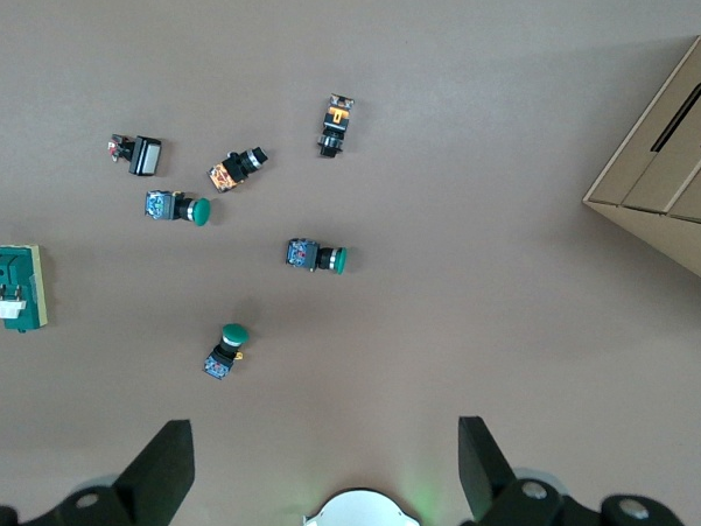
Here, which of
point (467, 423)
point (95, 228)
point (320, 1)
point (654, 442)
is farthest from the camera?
point (654, 442)

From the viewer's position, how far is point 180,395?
69.8 cm

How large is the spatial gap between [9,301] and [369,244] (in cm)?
50.4

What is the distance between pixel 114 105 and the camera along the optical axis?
0.603 m

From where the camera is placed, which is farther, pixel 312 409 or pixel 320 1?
pixel 312 409

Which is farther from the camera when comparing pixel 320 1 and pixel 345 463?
pixel 345 463

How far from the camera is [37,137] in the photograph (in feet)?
2.019

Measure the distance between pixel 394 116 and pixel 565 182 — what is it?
24.7 centimetres

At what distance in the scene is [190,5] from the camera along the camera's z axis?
22.49 inches

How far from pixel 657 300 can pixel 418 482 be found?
452 millimetres

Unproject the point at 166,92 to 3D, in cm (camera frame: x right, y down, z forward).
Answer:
(-24.4, -22.6, 59.7)

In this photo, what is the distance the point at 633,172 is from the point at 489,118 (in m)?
0.186

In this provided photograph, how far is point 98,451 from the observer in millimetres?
728

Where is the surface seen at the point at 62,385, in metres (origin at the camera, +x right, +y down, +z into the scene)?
(-0.448, 0.190, 0.702)

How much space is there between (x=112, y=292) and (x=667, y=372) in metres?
0.830

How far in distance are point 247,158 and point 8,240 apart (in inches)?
14.93

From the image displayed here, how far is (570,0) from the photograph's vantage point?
55.3 cm

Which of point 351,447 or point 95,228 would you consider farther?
point 351,447

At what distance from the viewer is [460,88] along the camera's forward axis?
0.581 m

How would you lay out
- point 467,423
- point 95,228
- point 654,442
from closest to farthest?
point 467,423 < point 95,228 < point 654,442

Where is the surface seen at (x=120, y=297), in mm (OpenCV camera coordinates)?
(-338, 51, 665)

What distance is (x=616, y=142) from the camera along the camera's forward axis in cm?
58.9

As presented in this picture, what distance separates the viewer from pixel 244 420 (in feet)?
2.308
